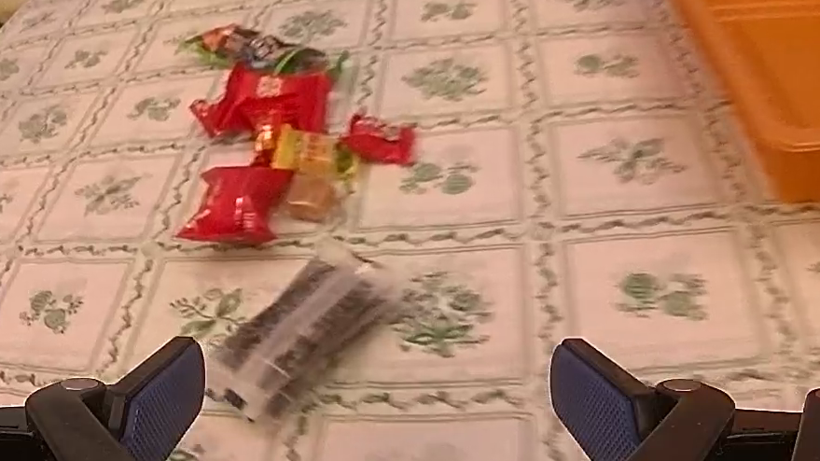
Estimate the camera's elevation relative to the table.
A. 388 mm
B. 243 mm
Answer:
B
